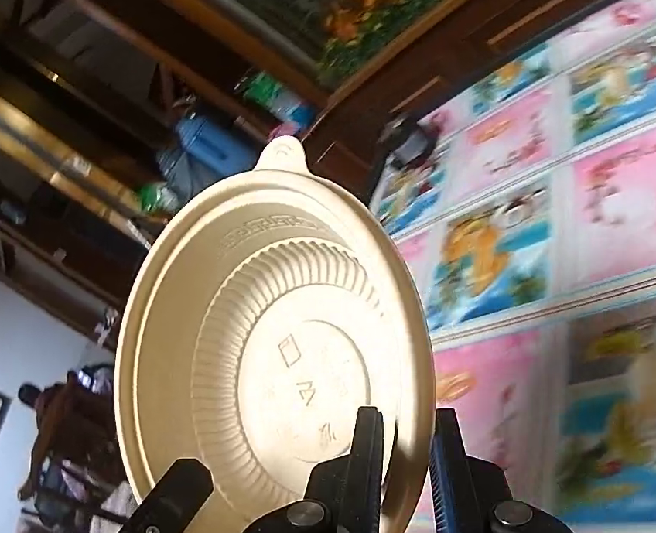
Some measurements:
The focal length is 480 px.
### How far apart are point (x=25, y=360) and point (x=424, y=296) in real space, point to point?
My estimate is 4.92 m.

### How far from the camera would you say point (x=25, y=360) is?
Point (x=25, y=360) sits about 4.07 m away.

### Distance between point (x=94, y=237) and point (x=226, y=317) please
Around 4.08 m.

